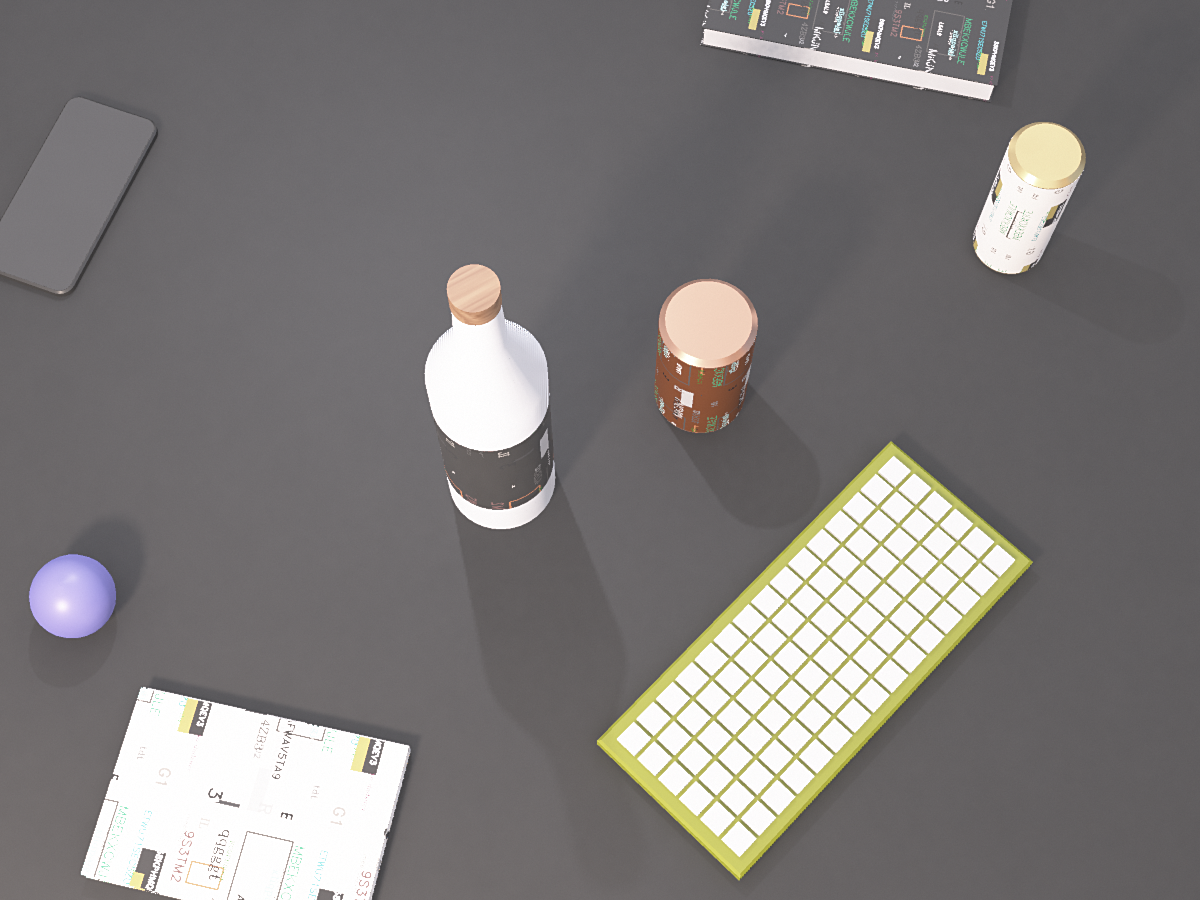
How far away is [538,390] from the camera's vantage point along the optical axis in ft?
3.591

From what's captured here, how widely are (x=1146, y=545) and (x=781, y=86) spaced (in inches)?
17.70

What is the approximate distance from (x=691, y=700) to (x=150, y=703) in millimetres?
365

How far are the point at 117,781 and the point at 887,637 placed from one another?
52.5 centimetres

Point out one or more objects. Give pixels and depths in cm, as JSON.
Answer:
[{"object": "phone", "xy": [72, 194], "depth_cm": 135.4}]

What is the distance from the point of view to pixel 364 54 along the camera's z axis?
1410mm

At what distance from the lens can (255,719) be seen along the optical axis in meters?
1.200

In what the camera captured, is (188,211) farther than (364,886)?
Yes

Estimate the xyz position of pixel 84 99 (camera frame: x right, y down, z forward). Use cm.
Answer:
(-40.0, -27.2, 138.5)

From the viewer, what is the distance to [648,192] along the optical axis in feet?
4.473

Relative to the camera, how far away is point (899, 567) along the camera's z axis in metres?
1.238

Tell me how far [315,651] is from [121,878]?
194mm

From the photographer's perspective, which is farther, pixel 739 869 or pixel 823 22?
pixel 823 22

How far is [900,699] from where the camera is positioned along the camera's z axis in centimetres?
120.3

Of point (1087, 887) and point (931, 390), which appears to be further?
point (931, 390)

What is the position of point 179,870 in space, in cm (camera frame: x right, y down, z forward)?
(-27.4, 27.4, 116.4)

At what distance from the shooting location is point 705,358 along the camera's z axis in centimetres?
117.8

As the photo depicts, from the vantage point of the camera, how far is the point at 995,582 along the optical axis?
1234 millimetres
